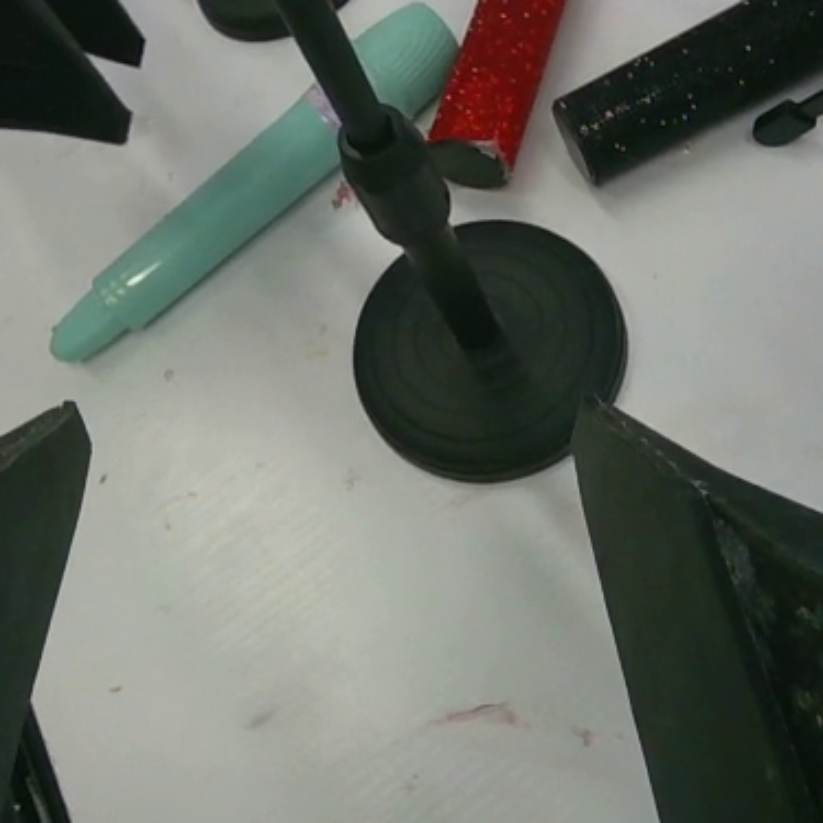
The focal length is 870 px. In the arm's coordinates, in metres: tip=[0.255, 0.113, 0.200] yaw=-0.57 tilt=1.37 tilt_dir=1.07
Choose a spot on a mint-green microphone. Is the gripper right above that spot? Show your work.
Mint-green microphone: pixel (404, 51)
Where the gripper would land: (510, 601)
Offset right in the image: about -0.019 m
Offset up in the image: about 0.229 m
Image right, in the arm's axes = (cos(yaw), sin(yaw)) = (cos(-0.57), sin(-0.57)) = (0.842, -0.540)
Image up, in the arm's axes = (-sin(yaw), cos(yaw)) = (0.540, 0.842)
Move = offset right * image right + offset up * image up = -0.019 * (0.842, -0.540) + 0.229 * (0.540, 0.842) = (0.108, 0.203) m
New position = tip + move = (0.255, 0.113) + (0.108, 0.203) = (0.363, 0.316) m
Length of the move = sqrt(0.108^2 + 0.203^2) = 0.230 m
Lined up (within 0.02 m)? 0.230 >= 0.02, so no
